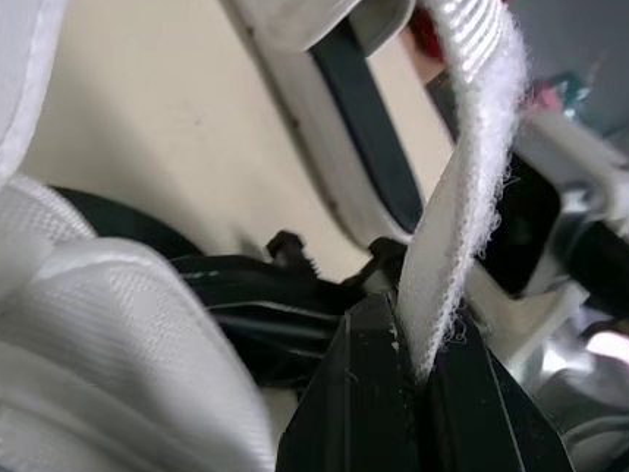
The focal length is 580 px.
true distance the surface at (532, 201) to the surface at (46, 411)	12.4 cm
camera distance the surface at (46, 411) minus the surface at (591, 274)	-7.0 cm
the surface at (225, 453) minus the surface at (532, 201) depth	-4.4 cm
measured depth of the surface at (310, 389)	6.8 cm
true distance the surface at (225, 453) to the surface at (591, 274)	10.6 cm
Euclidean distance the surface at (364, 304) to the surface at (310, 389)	2.0 cm
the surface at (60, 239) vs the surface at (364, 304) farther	The surface at (60, 239)
